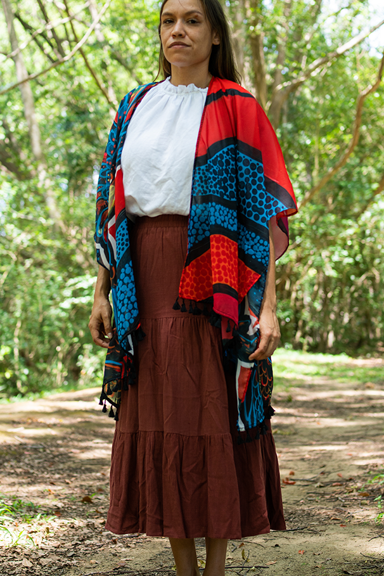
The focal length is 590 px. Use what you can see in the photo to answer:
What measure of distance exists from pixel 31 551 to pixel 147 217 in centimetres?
165

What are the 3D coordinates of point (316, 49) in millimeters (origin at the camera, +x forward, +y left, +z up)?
(10085, -2083, 3987)

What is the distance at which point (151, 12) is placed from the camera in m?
9.31

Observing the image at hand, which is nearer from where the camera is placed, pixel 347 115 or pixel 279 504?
pixel 279 504

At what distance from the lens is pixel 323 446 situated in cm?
491

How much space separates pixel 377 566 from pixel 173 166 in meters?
1.69

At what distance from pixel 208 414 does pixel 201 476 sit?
0.64 ft

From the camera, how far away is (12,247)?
33.5ft

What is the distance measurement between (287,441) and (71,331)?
5061 mm

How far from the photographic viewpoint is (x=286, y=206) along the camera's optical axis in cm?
197

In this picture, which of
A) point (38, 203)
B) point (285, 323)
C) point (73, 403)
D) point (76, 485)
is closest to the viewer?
point (76, 485)

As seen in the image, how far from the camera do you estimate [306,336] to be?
14.6 meters

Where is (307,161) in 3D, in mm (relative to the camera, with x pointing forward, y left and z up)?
(12997, -2493, 2747)

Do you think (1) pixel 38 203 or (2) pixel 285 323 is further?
(2) pixel 285 323

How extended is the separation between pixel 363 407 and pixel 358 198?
7.22 metres

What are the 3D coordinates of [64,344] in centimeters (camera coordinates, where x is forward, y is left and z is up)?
(947, 204, -90)

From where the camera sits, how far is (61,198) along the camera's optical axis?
33.7ft

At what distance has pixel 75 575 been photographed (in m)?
2.41

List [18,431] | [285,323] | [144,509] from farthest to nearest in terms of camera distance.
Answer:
[285,323]
[18,431]
[144,509]

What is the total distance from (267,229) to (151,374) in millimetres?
612

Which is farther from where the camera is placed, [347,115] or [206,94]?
[347,115]

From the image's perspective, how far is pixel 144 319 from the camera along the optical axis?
6.59 ft

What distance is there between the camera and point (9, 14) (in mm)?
12602
